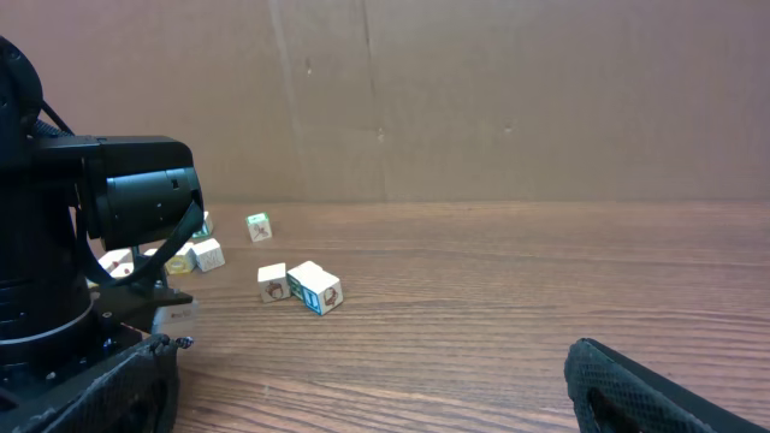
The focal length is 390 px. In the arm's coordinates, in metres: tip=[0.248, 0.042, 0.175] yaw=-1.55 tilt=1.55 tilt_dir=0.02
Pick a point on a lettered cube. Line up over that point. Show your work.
Lettered cube: at (321, 288)
Where the gripper would land: below the image
Gap right in the image ≈ -0.080 m
Gap up in the image ≈ 0.257 m
Image right, in the arm's axes = (cos(yaw), sin(yaw)) = (cos(-1.55), sin(-1.55)) = (0.021, -1.000)
Image up, in the arm's axes = (-sin(yaw), cos(yaw)) = (1.000, 0.021)
Move = gap right × image right + gap up × image up = -0.080 × (0.021, -1.000) + 0.257 × (1.000, 0.021) = (0.255, 0.085) m
Target = tip + move = (0.248, 0.042) + (0.255, 0.085) = (0.503, 0.127) m
Length of the move = √(0.255² + 0.085²) = 0.269 m
Already lined up (within 0.02 m)? 0.269 ≥ 0.02, so no
